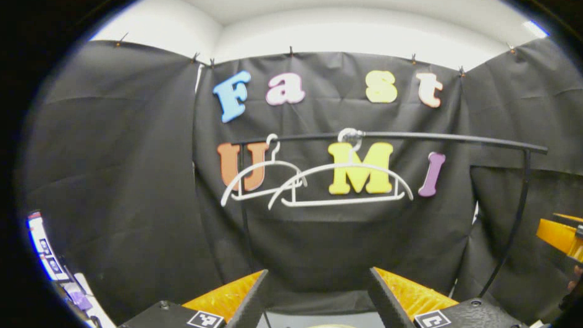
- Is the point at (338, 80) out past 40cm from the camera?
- yes
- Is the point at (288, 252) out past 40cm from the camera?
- yes
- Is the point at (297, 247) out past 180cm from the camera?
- no
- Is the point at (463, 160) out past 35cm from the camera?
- yes
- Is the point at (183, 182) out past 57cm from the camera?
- yes
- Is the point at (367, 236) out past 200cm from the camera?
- no
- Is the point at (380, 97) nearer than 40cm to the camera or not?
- no
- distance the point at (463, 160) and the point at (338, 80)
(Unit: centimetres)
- 84.1cm
